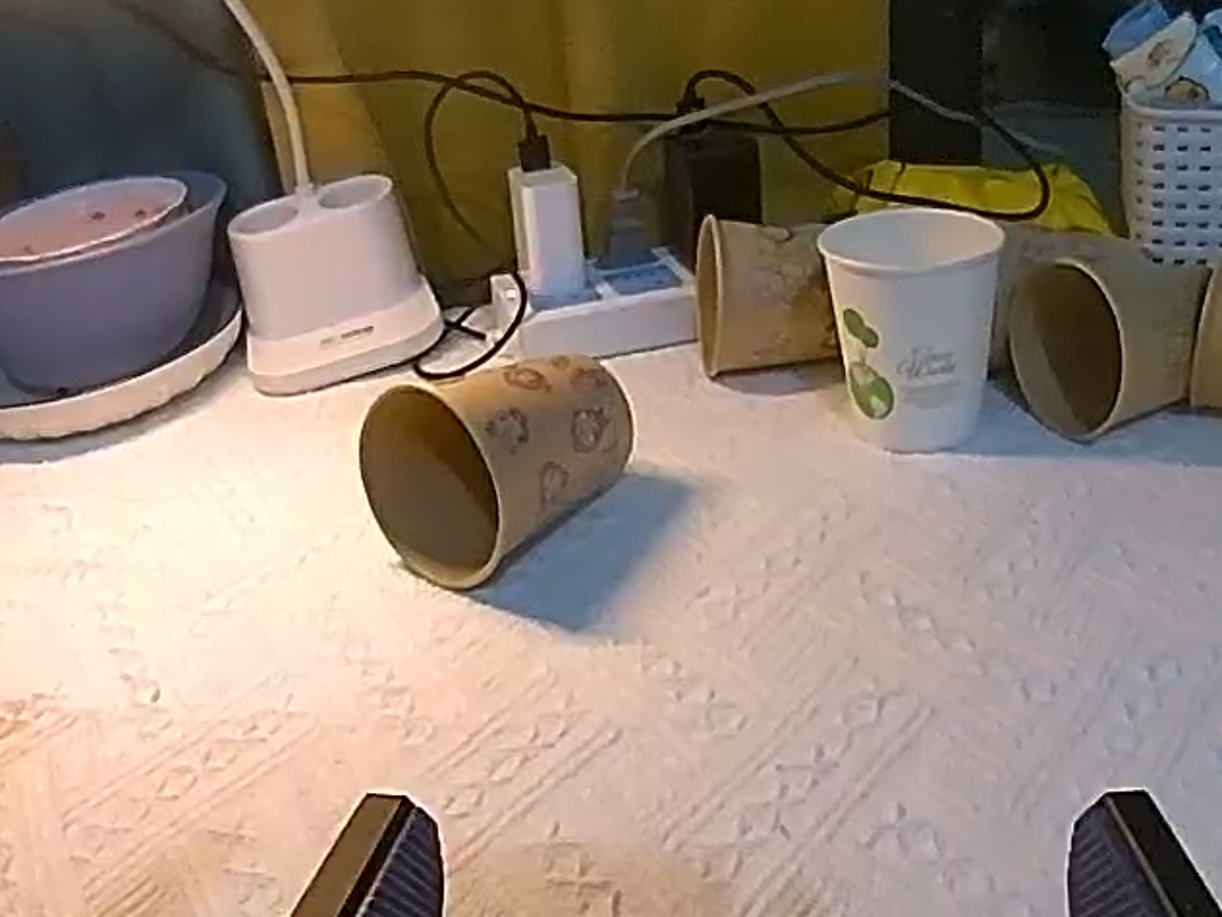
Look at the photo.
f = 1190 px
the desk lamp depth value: 57 cm.
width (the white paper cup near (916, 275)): 6 cm.
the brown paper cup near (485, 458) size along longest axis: 10 cm.
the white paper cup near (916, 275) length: 10 cm.
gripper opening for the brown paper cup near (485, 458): 6 cm.
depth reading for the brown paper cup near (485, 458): 37 cm.
